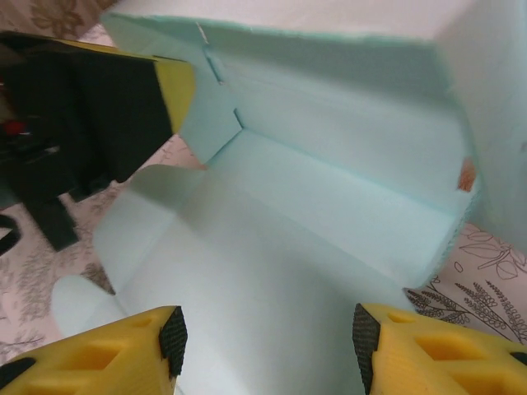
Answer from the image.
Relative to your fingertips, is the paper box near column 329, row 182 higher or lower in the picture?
Higher
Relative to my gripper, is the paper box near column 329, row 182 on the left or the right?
Right
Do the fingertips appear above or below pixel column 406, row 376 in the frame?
Above
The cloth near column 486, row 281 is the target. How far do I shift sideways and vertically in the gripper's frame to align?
Right by 0.107 metres, down by 0.031 metres
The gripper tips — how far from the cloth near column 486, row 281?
0.124 metres
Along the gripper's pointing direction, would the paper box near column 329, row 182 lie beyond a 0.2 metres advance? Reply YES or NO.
NO
